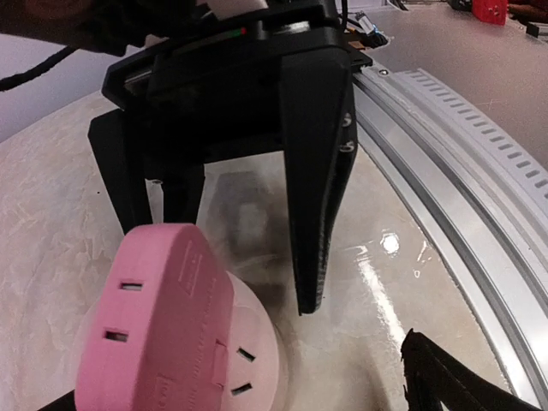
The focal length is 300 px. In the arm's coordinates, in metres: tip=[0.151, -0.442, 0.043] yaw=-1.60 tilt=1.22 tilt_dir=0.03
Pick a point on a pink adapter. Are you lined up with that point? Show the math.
Pink adapter: at (183, 338)
Spot straight below the gripper: (283, 361)
Offset right in the image: about -0.019 m
Offset up in the image: about -0.005 m (measured parallel to the ground, though from here the point appears above the landing spot)
Image right, in the arm's axes = (cos(yaw), sin(yaw)) = (cos(-1.60), sin(-1.60)) = (-0.029, -1.000)
Image up, in the arm's axes = (-sin(yaw), cos(yaw)) = (1.000, -0.029)
Move = offset right * image right + offset up * image up = -0.019 * (-0.029, -1.000) + (-0.005) * (1.000, -0.029) = (-0.004, 0.019) m
Target = tip + move = (0.151, -0.442) + (-0.004, 0.019) = (0.147, -0.423) m
Length of the move = sqrt((-0.004)^2 + 0.019^2) = 0.019 m
Lined up (within 0.02 m)? 0.019 < 0.02, so yes
